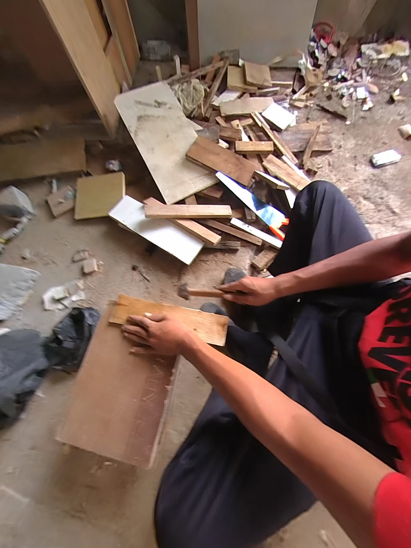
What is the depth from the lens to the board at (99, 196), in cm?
87.5
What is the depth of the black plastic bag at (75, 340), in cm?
67.4
